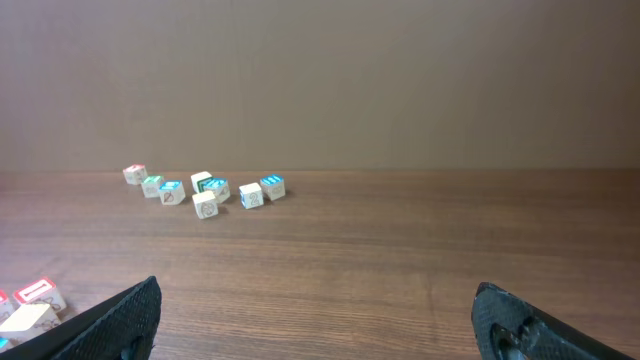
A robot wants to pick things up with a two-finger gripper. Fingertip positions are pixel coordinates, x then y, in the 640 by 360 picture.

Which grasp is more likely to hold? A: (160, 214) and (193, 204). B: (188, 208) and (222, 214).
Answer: B

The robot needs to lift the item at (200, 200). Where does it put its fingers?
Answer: [[189, 214], [223, 204]]

